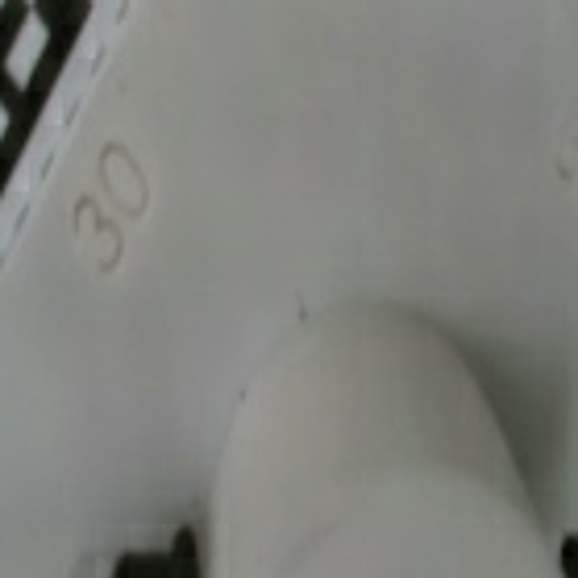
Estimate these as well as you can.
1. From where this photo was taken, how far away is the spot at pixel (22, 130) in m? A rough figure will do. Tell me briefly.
The spot at pixel (22, 130) is at a depth of 0.08 meters.
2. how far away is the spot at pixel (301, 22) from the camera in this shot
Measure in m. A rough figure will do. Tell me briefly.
The camera is separated from the spot at pixel (301, 22) by 0.08 meters.
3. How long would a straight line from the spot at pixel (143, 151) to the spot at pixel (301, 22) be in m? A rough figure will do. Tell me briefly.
Going straight from the spot at pixel (143, 151) to the spot at pixel (301, 22) covers 0.02 meters.
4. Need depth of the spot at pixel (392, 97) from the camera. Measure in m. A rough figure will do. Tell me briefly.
Measured from the camera, the spot at pixel (392, 97) is 0.08 meters away.
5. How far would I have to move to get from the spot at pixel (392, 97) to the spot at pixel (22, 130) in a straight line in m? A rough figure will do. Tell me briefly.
The spot at pixel (392, 97) and the spot at pixel (22, 130) are 0.04 meters apart.
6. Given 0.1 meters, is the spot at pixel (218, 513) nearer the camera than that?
yes
